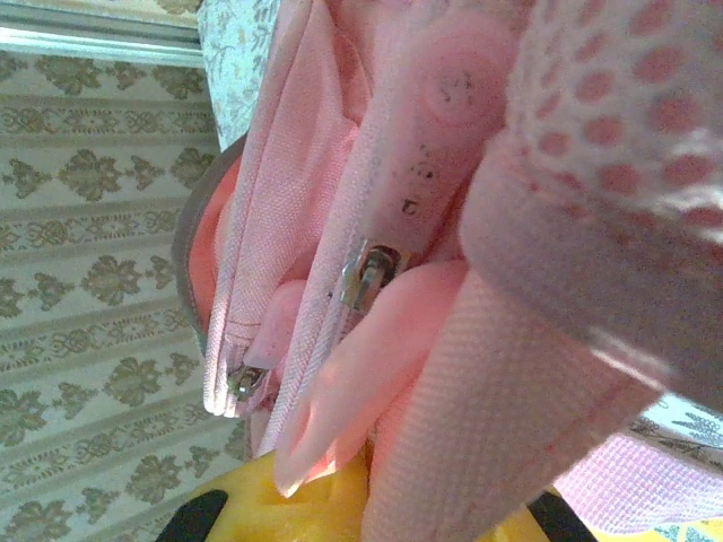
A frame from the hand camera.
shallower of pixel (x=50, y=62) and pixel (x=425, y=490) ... pixel (x=425, y=490)
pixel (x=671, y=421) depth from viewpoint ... 204mm
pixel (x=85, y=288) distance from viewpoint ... 570mm
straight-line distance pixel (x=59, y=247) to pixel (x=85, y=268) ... 38mm
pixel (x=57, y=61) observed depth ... 561mm
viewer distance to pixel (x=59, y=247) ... 556mm
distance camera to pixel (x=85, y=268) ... 571mm
